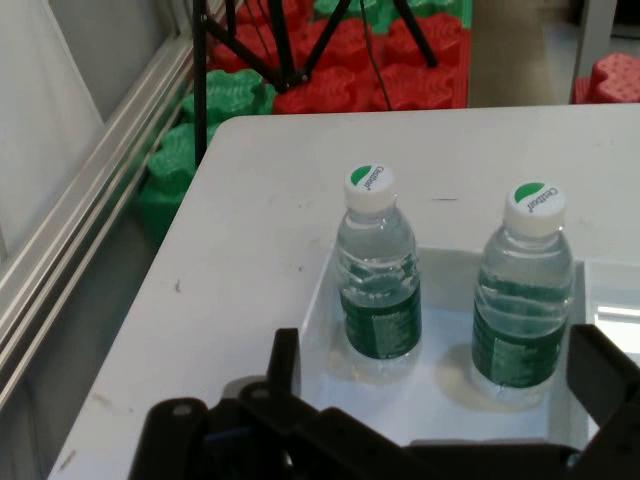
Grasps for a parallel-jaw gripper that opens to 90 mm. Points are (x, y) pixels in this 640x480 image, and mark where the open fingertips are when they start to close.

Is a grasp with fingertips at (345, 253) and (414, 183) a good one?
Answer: Yes

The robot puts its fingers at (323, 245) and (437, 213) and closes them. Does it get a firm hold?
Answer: Yes

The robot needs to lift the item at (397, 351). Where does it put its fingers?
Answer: [[330, 227], [416, 216]]

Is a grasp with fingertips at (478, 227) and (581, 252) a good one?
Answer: Yes

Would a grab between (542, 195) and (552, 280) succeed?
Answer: Yes

